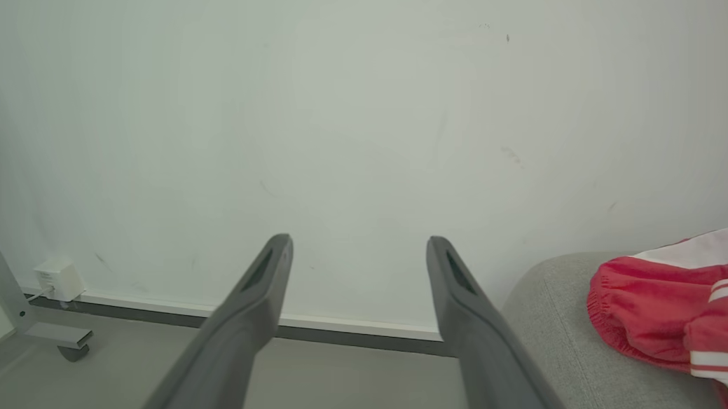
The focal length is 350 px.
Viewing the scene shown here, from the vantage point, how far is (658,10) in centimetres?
42.6

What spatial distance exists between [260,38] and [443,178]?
0.36 m

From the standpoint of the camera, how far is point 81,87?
2.088 feet

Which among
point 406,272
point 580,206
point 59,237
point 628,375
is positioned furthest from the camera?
point 59,237

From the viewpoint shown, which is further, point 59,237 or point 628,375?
point 59,237

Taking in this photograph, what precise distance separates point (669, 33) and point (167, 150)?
0.80 m

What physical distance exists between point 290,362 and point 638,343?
0.63 metres

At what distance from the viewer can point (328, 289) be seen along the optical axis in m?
0.70

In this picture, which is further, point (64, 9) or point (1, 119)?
point (1, 119)

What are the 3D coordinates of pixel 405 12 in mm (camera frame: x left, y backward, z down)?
(-56, -488, -267)

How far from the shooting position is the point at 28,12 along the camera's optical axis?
60.2 cm

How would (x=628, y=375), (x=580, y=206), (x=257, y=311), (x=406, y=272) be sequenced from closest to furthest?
(x=257, y=311)
(x=628, y=375)
(x=580, y=206)
(x=406, y=272)

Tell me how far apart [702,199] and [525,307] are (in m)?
0.35

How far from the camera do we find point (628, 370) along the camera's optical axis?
0.27 meters

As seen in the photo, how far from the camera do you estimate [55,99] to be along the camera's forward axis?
2.161 feet

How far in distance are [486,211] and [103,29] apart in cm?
72.4

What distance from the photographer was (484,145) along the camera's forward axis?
53.3cm

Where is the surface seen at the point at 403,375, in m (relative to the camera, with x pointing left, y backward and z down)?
(-0.077, -0.665, 0.343)

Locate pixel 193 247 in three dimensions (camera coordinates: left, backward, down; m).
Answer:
(0.370, -0.727, 0.093)

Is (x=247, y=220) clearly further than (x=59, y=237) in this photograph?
No

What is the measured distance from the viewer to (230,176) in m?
0.64

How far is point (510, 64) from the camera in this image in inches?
19.10

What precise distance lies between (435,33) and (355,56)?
119mm
